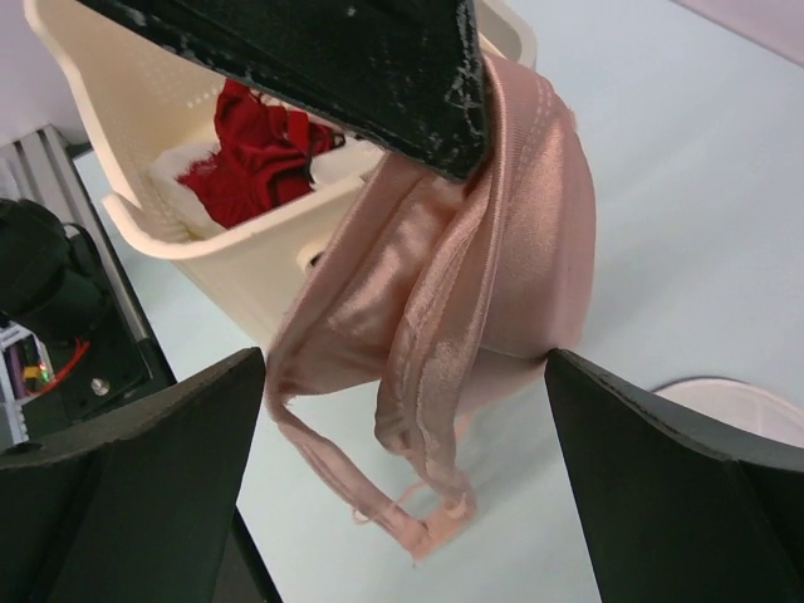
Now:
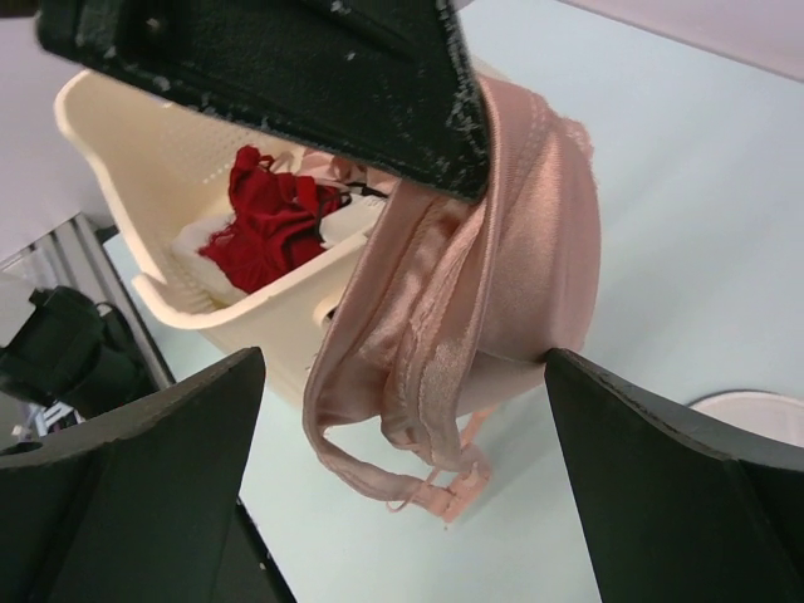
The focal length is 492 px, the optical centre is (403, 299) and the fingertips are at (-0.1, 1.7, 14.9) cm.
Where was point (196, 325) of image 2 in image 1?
[170, 255]
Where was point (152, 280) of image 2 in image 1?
[125, 202]
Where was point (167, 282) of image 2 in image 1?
[142, 206]
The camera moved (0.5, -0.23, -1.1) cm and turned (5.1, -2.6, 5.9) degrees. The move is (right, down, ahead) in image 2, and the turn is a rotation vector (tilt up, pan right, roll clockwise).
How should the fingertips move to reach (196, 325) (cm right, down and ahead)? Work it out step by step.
In image 1: (170, 255)
Lens distortion: small
With the camera's turn undone = (170, 255) rotated by (-5.1, 2.6, -5.9) degrees = (196, 322)
Shift in y = 322 − 325 = -3 px, too small to triangulate
Depth by eye ≈ 25.2 cm
Right of the camera = (x − centre x) × depth ÷ focal length = (196 − 403) × 25.2 ÷ 492 = -10.6 cm
Down from the camera = (y − centre y) × depth ÷ focal length = (325 − 299) × 25.2 ÷ 492 = 1.3 cm
Offset = (right, down, depth) − fingertips = (-10.6, 1.3, 25.2) − (-0.1, 1.7, 14.9) = (-10.5, -0.4, 10.3) cm
If I closed now, would that point be between the fingertips? no
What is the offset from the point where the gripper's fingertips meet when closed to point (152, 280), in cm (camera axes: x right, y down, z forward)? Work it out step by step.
In image 1: (125, 202)
Lens distortion: small
With the camera's turn undone = (125, 202) rotated by (-5.1, 2.6, -5.9) degrees = (151, 275)
Shift in y = 275 − 280 = -5 px, too small to triangulate
Depth by eye ≈ 28.6 cm
Right of the camera = (x − centre x) × depth ÷ focal length = (152 − 403) × 28.6 ÷ 492 = -14.6 cm
Down from the camera = (y − centre y) × depth ÷ focal length = (280 − 299) × 28.6 ÷ 492 = -1.1 cm
Offset = (right, down, depth) − fingertips = (-14.6, -1.1, 28.6) − (-0.1, 1.7, 14.9) = (-14.5, -2.8, 13.7) cm
If I closed now, would that point be between the fingertips? no
